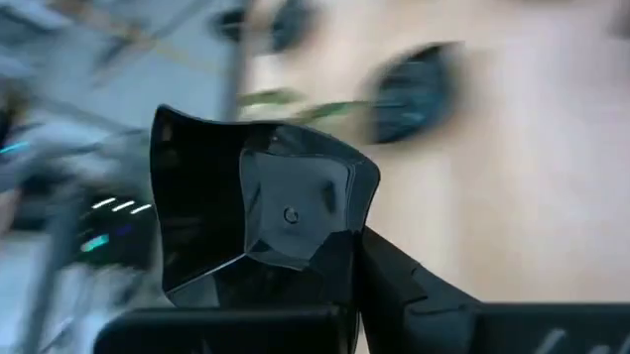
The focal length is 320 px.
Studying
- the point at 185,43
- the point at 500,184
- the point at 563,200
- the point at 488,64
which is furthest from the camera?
the point at 185,43

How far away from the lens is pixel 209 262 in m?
0.142

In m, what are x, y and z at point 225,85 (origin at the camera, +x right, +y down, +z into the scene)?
(-0.665, -0.679, 2.397)

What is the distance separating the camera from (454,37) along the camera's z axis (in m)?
0.309

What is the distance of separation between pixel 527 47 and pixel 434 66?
0.074m

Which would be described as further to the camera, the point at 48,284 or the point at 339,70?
the point at 48,284

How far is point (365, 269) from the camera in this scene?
81 mm

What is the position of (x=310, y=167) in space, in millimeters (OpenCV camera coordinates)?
(-2, -4, 126)

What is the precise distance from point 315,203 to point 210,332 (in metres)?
0.093

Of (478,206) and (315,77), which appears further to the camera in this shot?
(315,77)

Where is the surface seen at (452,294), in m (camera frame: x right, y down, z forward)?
(0.026, 0.022, 0.061)

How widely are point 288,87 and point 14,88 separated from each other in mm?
2762

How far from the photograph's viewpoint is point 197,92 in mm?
2523

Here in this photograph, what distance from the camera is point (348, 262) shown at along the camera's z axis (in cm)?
7.7

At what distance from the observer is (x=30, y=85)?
235.0 centimetres

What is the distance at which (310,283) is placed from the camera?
66 millimetres

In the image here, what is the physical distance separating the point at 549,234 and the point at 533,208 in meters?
0.020

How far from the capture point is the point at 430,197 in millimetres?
283

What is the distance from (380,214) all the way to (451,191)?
7.0 centimetres

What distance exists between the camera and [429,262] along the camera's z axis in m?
0.269

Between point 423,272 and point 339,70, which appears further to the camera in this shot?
point 339,70

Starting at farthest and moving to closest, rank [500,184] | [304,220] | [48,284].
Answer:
[48,284]
[500,184]
[304,220]

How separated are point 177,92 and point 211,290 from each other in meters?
2.844
